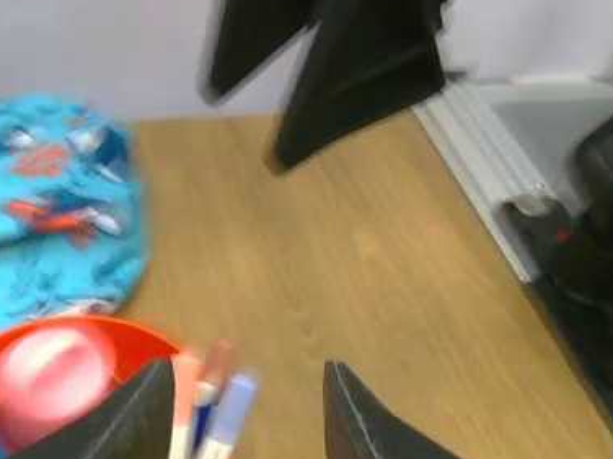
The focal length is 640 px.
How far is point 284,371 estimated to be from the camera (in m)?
0.421

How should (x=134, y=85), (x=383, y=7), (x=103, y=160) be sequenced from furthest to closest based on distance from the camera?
(x=134, y=85) > (x=103, y=160) > (x=383, y=7)

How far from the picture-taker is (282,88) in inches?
27.43

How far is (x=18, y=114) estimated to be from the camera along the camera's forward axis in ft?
1.652

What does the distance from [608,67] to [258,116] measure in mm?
457

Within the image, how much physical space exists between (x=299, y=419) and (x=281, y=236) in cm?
16.1

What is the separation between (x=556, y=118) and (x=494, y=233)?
0.713 ft

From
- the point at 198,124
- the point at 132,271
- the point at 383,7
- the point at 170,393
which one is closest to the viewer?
the point at 170,393

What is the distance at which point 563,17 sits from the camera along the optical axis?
754mm

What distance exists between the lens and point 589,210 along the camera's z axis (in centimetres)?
47.8

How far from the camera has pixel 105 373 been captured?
24.0 cm

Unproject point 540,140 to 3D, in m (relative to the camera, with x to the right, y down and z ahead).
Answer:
(0.234, -0.088, 0.662)

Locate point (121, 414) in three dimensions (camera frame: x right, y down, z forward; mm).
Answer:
(-31, 31, 103)

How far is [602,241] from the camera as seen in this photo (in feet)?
1.554

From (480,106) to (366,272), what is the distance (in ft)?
0.920

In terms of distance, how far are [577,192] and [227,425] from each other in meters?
0.454

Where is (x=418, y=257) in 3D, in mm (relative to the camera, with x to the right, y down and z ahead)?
(89, 24, 518)

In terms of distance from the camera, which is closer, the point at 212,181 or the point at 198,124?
the point at 212,181

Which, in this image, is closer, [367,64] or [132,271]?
[367,64]

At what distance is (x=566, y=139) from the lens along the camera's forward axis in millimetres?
674

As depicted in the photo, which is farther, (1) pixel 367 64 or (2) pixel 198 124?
(2) pixel 198 124

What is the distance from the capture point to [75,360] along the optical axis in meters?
0.229

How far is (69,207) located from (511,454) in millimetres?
338
